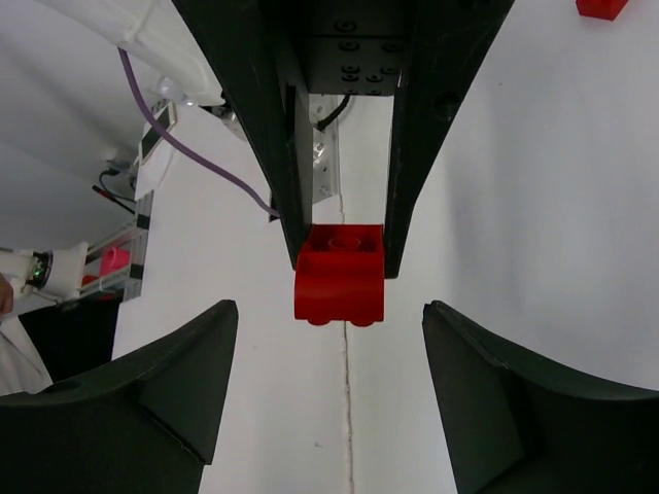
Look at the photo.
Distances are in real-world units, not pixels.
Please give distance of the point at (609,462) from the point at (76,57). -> Around 117.8 cm.
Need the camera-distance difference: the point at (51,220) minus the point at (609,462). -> It's 140.5 cm farther away.
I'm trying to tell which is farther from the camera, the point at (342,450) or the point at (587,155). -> The point at (342,450) is deeper.
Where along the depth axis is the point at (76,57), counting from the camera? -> About 92.3 cm.
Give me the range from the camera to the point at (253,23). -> Looks like 10.0 cm.
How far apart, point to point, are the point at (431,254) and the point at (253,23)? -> Roughly 33.1 cm.
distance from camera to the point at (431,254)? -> Roughly 40.4 cm.
